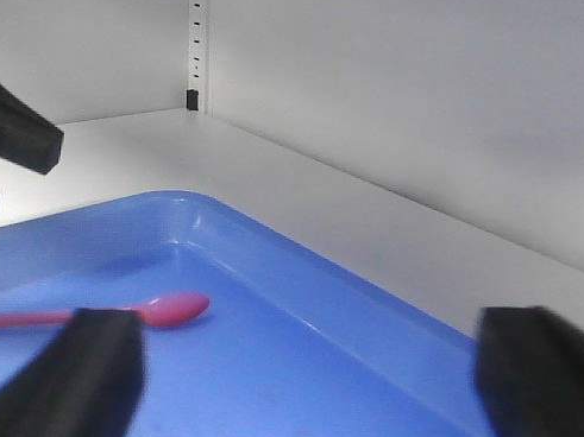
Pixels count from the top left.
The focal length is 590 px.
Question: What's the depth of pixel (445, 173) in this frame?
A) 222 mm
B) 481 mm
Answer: B) 481 mm

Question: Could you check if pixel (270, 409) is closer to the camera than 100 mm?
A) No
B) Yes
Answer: A) No

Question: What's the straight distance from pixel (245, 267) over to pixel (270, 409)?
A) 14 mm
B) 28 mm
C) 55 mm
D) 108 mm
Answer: D) 108 mm

